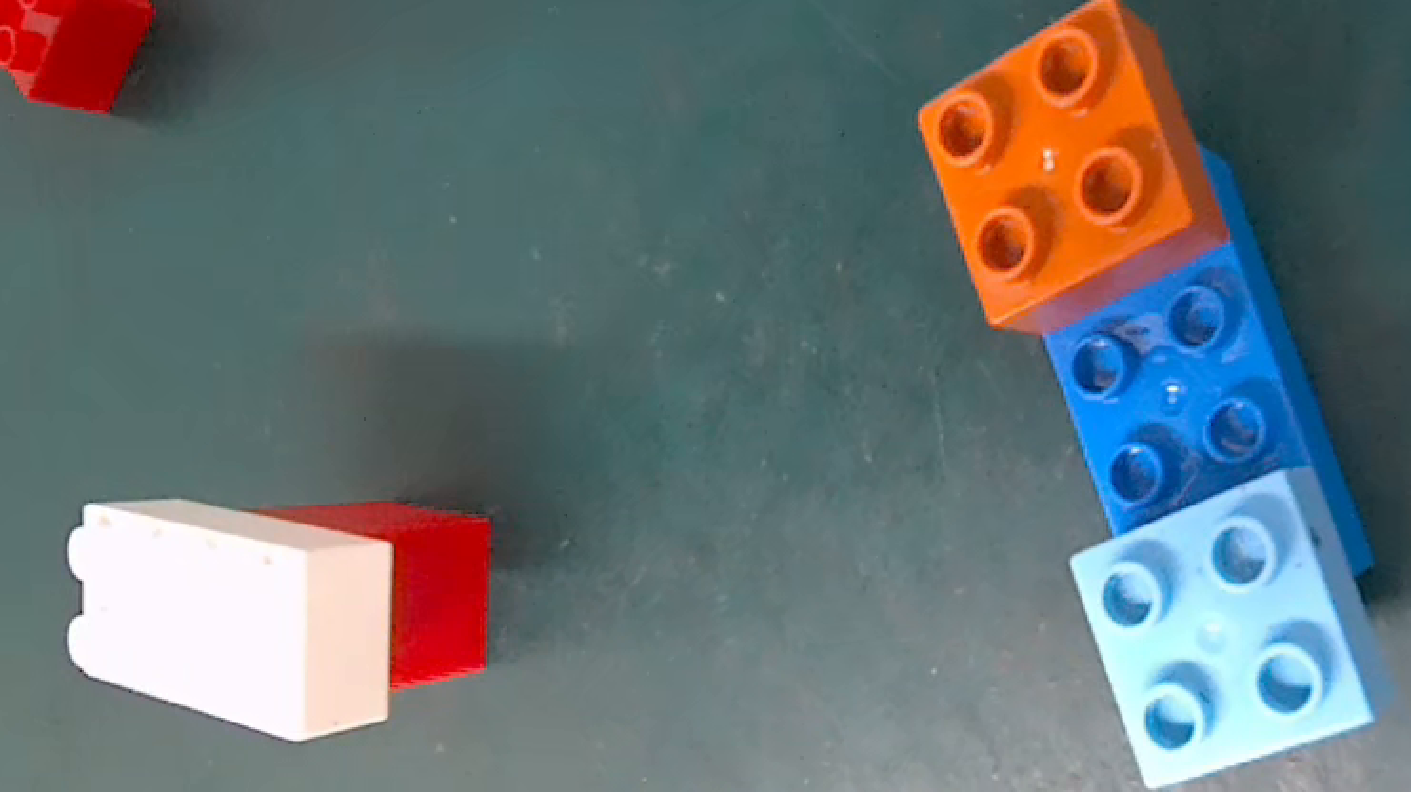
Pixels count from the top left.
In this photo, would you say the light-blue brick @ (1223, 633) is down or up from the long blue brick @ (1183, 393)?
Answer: Down.
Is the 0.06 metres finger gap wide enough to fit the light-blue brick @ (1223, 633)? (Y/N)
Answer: Y.
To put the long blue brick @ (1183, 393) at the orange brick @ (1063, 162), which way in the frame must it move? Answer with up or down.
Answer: Up.
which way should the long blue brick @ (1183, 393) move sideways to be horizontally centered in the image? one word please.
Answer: Left.
